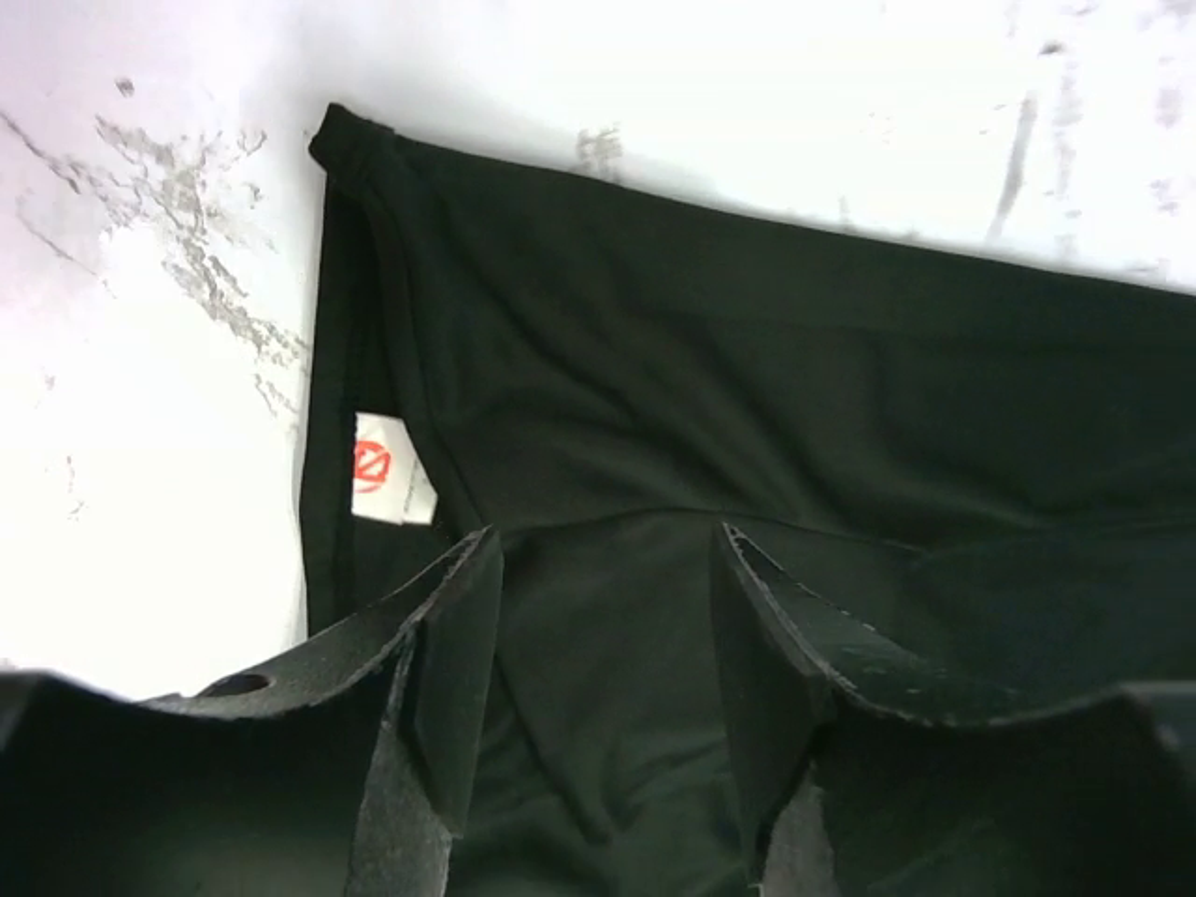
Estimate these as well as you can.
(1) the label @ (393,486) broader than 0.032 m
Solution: No.
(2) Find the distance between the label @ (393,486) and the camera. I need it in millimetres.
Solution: 211 mm.
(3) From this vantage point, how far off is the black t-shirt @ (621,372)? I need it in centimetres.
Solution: 22.5 cm.
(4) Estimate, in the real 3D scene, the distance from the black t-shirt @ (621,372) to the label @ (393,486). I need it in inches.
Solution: 3.0 in.
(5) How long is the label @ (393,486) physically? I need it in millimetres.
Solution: 31 mm.
